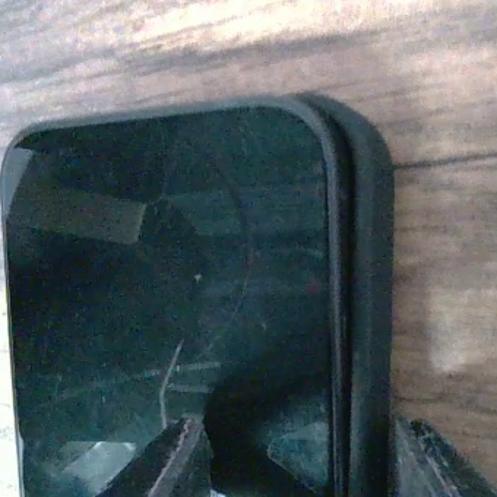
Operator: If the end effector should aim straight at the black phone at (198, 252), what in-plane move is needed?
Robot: Left: 0.7 inches; up: 1.2 inches.
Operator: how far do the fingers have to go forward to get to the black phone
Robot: About 0.7 inches.
